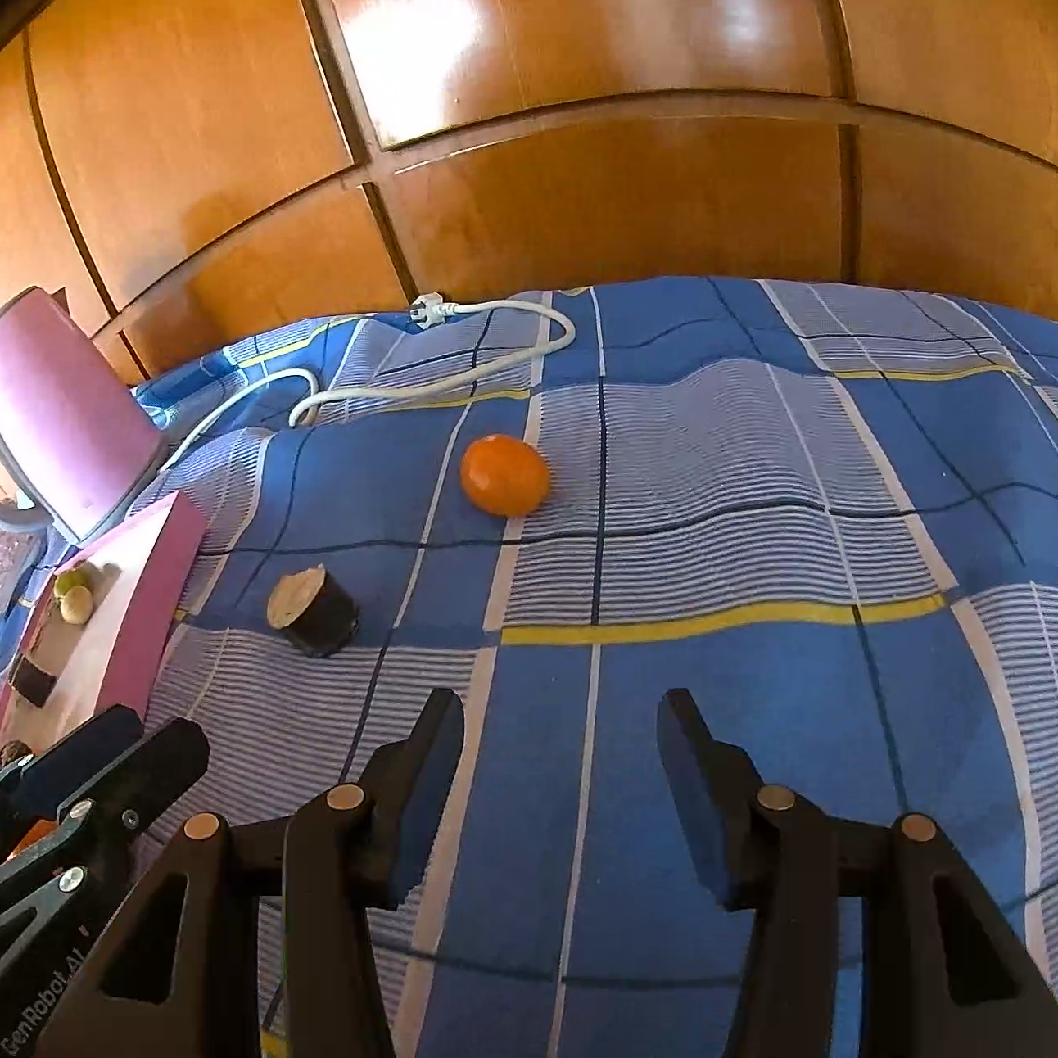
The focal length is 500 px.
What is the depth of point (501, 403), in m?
0.27
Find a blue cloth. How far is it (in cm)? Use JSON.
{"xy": [922, 549], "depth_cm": 15.8}
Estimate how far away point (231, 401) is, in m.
0.36
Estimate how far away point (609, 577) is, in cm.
18.4
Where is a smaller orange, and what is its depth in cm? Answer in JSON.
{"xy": [504, 472], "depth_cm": 20.1}
